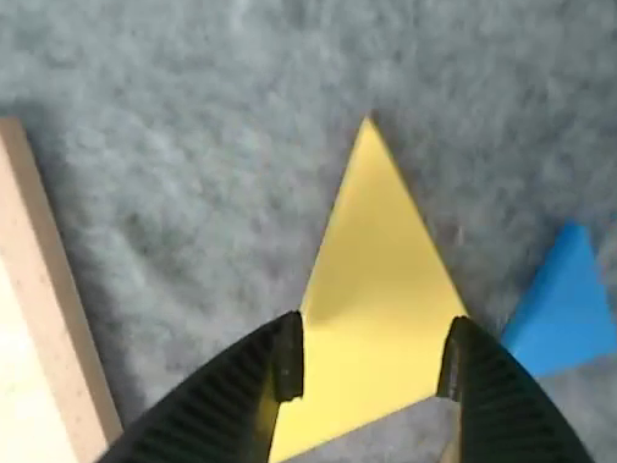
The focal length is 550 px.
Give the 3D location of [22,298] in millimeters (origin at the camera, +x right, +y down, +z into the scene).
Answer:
(-66, 16, 133)

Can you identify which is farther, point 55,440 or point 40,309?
point 55,440

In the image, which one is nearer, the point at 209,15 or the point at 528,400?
the point at 528,400

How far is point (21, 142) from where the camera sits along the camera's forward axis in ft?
0.408

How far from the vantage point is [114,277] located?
0.460ft

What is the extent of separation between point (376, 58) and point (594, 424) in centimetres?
11.2

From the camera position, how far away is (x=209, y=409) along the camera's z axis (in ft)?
0.307

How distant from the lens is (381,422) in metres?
0.152

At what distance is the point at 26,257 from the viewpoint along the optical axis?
129 mm

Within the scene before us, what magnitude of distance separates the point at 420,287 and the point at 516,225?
0.027 metres

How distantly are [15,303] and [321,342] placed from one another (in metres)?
0.077

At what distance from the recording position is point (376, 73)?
0.119 m

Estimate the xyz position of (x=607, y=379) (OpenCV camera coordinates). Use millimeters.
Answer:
(78, 38, 141)

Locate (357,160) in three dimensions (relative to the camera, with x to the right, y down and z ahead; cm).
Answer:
(1.1, -1.5, 12.0)

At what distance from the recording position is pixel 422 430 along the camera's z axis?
152 millimetres

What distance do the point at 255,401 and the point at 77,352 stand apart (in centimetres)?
6.2

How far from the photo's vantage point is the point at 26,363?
149mm

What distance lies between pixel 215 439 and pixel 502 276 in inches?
3.15

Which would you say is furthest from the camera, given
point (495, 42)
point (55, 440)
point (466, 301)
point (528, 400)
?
point (55, 440)

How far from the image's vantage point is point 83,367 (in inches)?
5.50

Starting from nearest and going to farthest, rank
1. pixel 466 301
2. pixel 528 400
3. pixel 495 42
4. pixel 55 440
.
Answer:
1. pixel 528 400
2. pixel 495 42
3. pixel 466 301
4. pixel 55 440

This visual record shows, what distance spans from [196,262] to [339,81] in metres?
0.055

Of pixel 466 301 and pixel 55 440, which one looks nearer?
pixel 466 301
